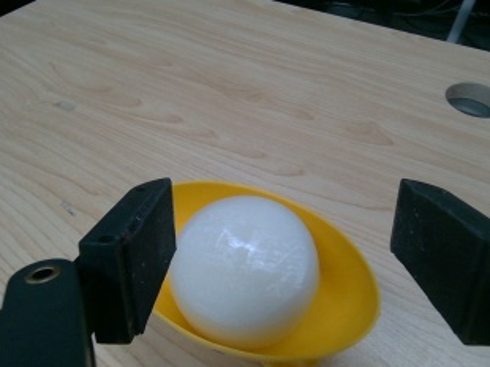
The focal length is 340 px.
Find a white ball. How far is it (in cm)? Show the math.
Location: (245, 263)
Edges: (245, 196), (245, 347)
Size in pixels = 347 − 196 = 151 px
Actual size ≈ 6.4 cm
Depth = focal length × actual size / size in pixels = 340 × 6.4 / 151 = 14.4 cm
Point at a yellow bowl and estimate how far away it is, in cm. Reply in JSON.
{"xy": [343, 312], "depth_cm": 14.8}
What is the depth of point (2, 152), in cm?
28.3
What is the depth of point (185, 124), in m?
0.294
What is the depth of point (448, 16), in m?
1.504
